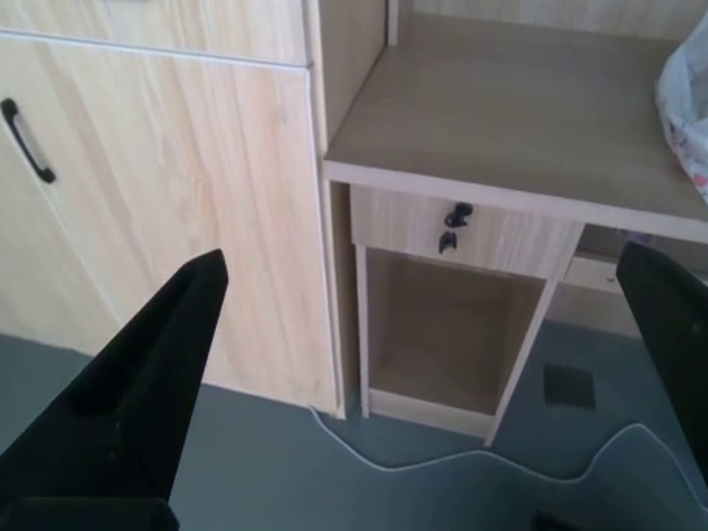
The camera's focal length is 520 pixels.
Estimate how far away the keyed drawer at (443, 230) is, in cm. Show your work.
Actual span ≈ 26.4 cm
Edge pixels: (353, 214), (565, 252)
Span in pixels = √((565 − 353)² + (252 − 214)²) = 215 px
Distance = focal length × actual span ÷ span in pixels = 520 × 26.4 ÷ 215 = 63.9 cm
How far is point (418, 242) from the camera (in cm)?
66.1
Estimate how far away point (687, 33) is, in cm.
78.5
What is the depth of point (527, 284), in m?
0.818
